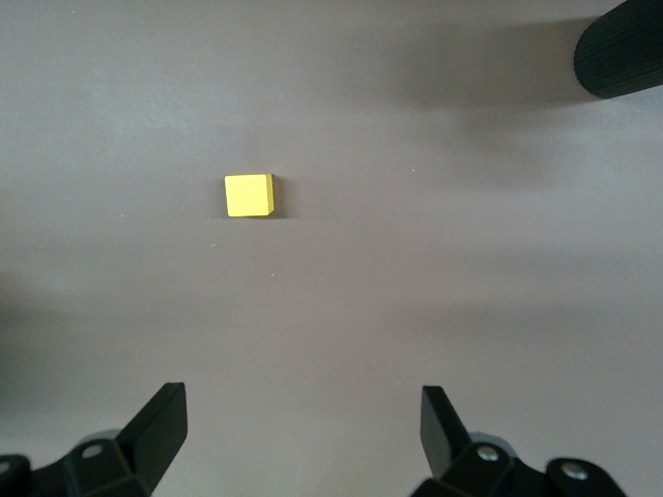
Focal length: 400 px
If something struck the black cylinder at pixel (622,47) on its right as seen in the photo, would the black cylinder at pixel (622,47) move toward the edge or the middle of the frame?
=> the middle
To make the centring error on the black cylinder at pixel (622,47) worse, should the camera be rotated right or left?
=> left
